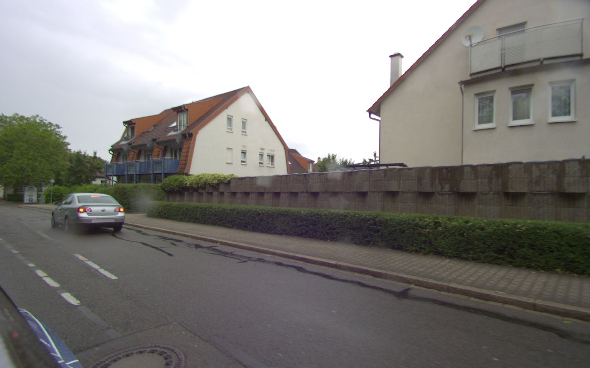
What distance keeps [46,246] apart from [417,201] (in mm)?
9966

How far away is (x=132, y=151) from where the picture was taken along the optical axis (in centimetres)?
3091

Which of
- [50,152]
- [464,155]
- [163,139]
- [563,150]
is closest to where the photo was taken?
[563,150]

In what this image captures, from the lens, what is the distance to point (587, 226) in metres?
5.24

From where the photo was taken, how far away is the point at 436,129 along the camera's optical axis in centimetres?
1356

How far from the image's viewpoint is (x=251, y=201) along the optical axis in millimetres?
12782

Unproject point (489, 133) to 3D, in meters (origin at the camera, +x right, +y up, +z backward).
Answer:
(7.38, 1.78, -11.33)

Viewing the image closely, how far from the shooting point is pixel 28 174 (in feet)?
144

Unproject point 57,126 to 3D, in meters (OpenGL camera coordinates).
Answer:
(-44.08, 10.35, -57.98)

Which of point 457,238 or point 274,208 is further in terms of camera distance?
point 274,208

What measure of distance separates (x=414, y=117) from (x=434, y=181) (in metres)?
7.28

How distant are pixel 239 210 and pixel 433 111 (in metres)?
9.48

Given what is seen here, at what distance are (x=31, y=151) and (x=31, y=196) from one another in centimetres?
673

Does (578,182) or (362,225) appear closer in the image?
(578,182)

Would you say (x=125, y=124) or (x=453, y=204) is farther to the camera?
(x=125, y=124)

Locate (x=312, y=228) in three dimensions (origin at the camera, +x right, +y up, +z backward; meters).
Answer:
(0.66, -1.34, -9.27)

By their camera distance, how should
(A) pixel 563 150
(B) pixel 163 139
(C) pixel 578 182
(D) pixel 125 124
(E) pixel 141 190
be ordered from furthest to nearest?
(D) pixel 125 124, (B) pixel 163 139, (E) pixel 141 190, (A) pixel 563 150, (C) pixel 578 182

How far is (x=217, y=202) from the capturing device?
47.9 feet

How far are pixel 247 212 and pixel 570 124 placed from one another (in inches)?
440

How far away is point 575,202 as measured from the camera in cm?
605

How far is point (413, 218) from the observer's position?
7.24 m

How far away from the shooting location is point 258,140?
30511 millimetres

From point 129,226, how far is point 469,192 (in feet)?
33.6
